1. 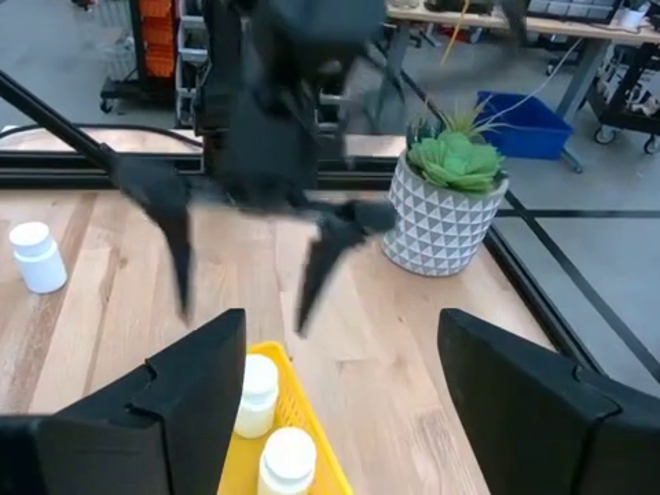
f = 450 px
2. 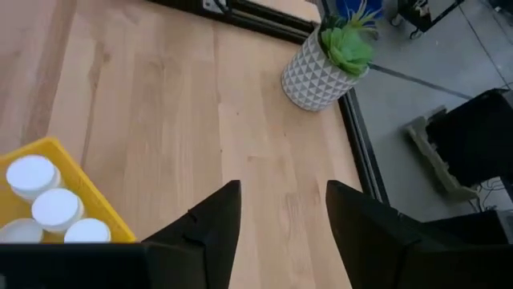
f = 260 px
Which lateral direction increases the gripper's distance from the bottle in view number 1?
right
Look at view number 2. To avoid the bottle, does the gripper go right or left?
right
